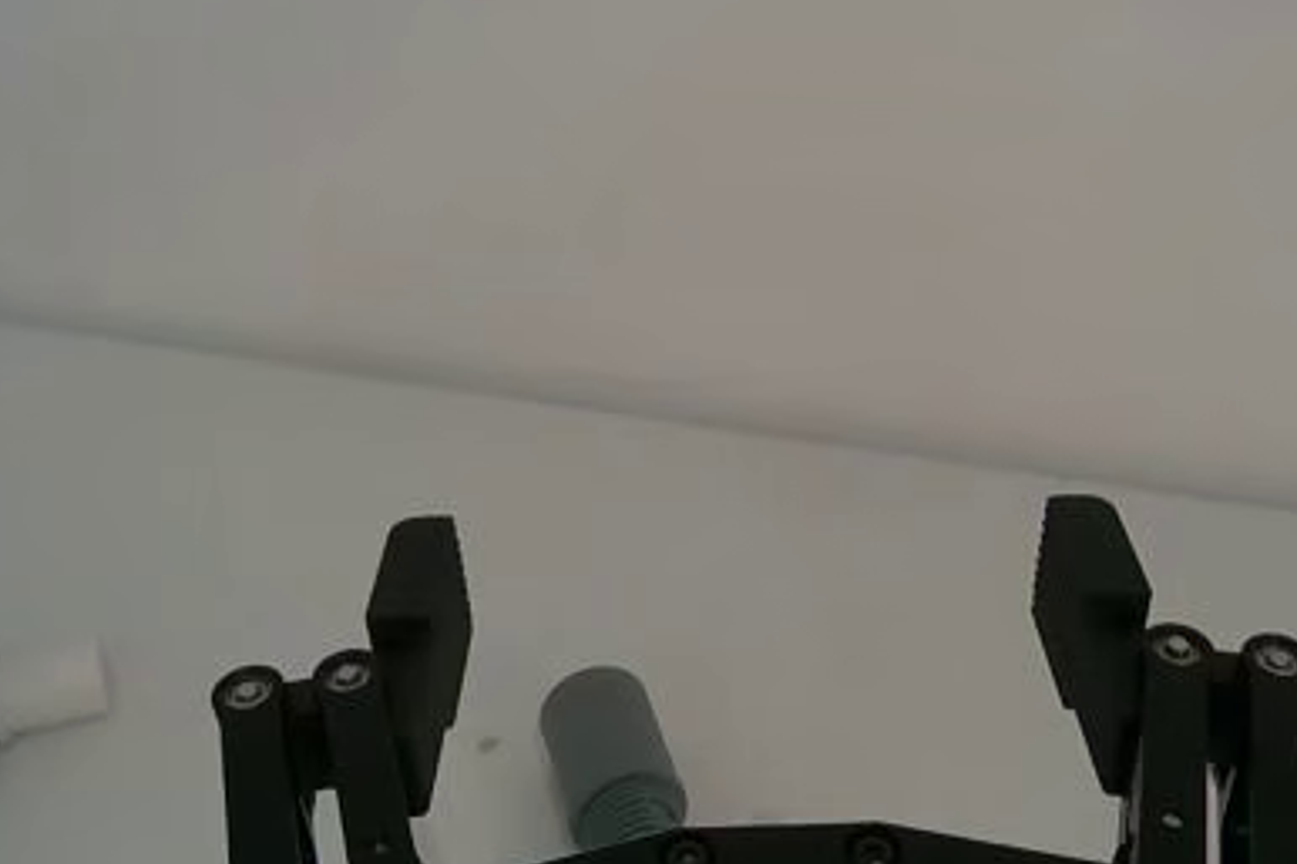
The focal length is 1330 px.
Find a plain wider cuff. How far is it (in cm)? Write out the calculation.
Position in the image: (609, 751)
Edge pixels: (553, 770), (662, 739)
Apparent size = √((662 - 553)² + (770 - 739)²) = 113 px
Actual size ≈ 2.5 cm
Depth = focal length × actual size / apparent size = 1330 × 2.5 / 113 = 29.4 cm
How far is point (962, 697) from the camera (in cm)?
36.0
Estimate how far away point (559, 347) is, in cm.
46.7
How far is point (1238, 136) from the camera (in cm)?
37.9
